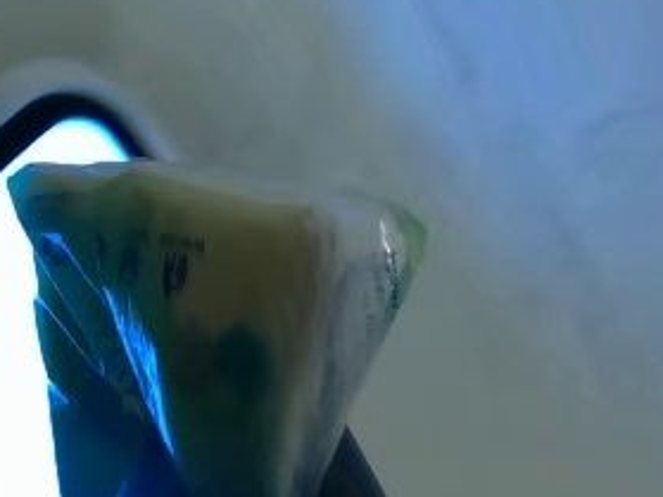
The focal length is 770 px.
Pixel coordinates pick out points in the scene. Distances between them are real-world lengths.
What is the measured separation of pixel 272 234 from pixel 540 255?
16.0 cm

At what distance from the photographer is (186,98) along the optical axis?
224 millimetres

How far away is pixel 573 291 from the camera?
0.226 meters

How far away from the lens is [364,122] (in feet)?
0.703

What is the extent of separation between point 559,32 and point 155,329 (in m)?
0.147

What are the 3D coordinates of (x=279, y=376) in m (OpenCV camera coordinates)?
(-0.005, 0.012, 0.075)

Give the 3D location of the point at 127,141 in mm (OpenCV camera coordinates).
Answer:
(-44, -23, 159)

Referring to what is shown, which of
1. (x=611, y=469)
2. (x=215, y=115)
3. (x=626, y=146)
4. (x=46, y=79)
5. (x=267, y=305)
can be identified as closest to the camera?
(x=267, y=305)

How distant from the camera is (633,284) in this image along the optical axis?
8.68 inches

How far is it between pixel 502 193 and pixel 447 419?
0.091m

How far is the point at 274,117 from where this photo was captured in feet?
0.726

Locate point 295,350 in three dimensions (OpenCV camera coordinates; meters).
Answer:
(-0.004, 0.010, 0.075)

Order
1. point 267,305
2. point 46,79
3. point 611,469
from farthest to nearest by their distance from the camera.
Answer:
1. point 611,469
2. point 46,79
3. point 267,305

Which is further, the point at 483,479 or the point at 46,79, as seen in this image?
the point at 483,479

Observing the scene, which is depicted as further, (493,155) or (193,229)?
(493,155)

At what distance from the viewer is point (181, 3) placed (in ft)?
0.683

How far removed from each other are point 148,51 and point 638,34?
0.128 metres

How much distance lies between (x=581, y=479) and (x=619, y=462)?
0.59 inches

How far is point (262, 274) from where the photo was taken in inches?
2.96

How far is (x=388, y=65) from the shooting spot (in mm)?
205

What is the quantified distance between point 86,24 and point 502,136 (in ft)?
0.402

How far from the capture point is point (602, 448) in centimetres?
25.8
